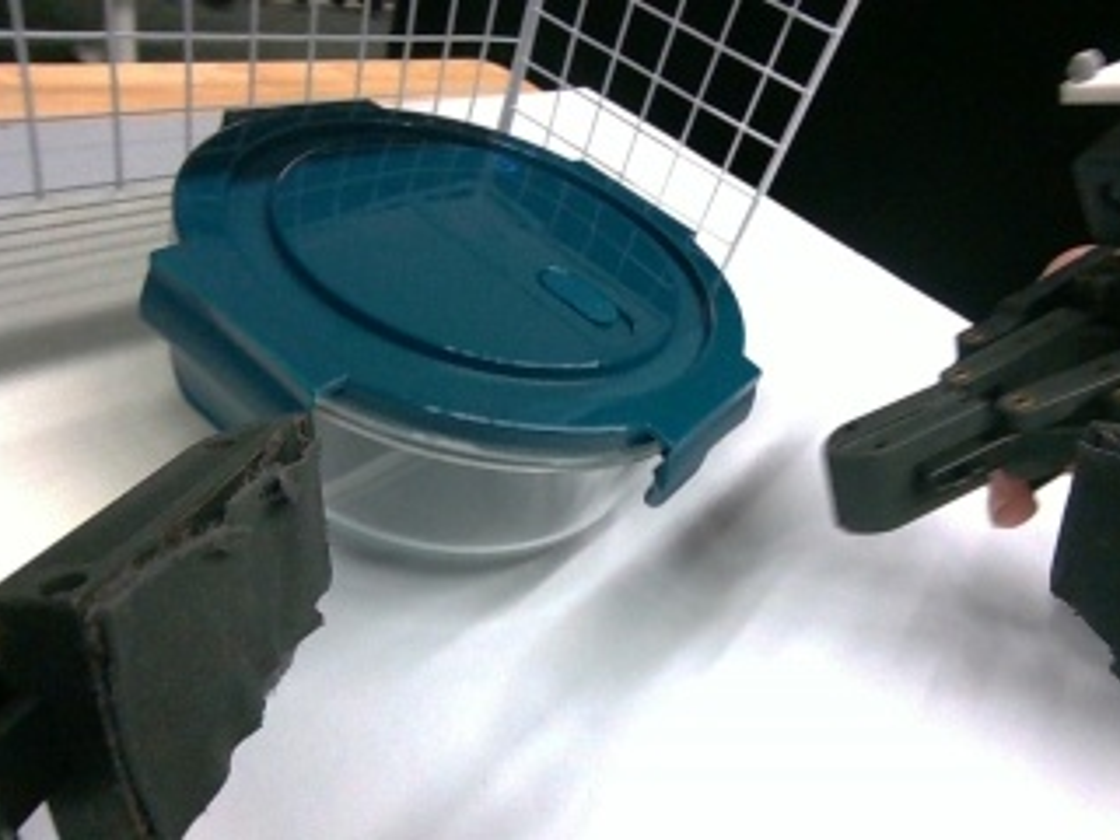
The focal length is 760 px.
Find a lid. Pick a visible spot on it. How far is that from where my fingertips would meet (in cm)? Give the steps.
Where the fingertips would meet: pixel (684, 471), depth ≈ 11.4 cm
Lid: pixel (411, 264), depth ≈ 19.8 cm
Ahead = object depth - fingertip depth = 19.8 - 11.4 = 8.4 cm
Right of the fingertips ≈ -6.4 cm
Down from the fingertips ≈ -4.8 cm
Straight-line distance = sqrt(ahead^2 + right^2 + down^2) = sqrt(8.4^2 + (-6.4)^2 + (-4.8)^2) = 11.6 cm
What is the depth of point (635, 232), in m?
0.250
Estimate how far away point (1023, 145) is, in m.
0.674
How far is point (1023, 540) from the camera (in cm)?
33.6
